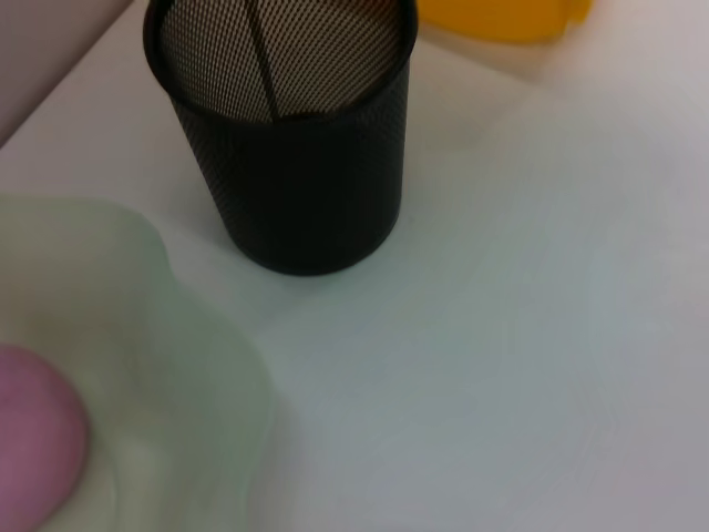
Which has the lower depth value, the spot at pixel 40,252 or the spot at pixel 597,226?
The spot at pixel 40,252
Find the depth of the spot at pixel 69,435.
23.3 cm
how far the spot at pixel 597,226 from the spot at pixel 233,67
16.4 cm
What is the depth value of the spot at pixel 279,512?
24.6 cm
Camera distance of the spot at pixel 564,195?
29.6 cm
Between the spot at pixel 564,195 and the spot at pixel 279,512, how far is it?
17.7 cm
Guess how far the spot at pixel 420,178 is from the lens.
30.3 cm
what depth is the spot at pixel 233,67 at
25.9 cm
